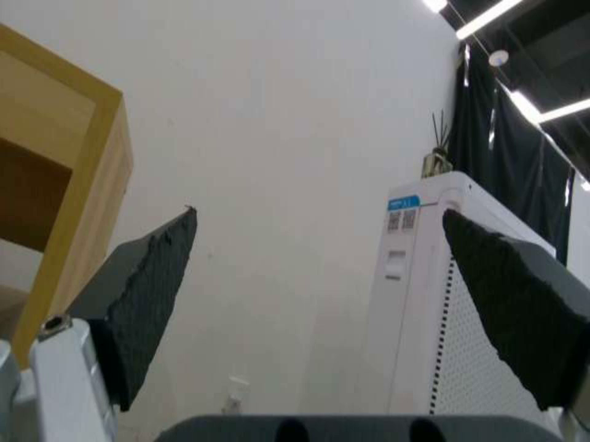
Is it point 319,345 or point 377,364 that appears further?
point 319,345

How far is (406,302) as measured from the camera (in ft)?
2.633

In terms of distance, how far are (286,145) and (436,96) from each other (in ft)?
2.921

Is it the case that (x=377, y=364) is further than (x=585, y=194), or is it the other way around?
(x=585, y=194)

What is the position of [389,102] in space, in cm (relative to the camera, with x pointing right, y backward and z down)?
(45.8, -143.6, -43.1)

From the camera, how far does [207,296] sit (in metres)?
1.079

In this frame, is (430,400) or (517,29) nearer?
(430,400)

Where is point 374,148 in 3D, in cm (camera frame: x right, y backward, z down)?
(37.1, -139.0, -25.5)

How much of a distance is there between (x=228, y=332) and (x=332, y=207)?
0.571 meters

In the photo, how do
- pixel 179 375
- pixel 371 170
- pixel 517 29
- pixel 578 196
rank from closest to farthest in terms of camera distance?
pixel 179 375
pixel 371 170
pixel 578 196
pixel 517 29

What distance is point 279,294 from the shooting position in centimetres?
118.5

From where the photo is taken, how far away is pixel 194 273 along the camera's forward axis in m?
1.060

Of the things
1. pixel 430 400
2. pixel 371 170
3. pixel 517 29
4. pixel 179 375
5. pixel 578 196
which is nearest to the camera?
pixel 430 400

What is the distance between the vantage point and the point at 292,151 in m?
1.225

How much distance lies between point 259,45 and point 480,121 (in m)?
1.259

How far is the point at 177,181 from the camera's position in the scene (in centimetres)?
105.0

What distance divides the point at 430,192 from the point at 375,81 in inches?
28.29

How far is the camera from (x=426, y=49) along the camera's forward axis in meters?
1.544

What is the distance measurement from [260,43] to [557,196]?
201.8 cm

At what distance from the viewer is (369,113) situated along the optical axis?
1384 millimetres

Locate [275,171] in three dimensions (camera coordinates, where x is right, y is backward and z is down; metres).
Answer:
(-0.080, -1.193, -0.148)

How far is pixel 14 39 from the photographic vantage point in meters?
0.368

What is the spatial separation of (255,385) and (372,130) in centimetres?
97.5
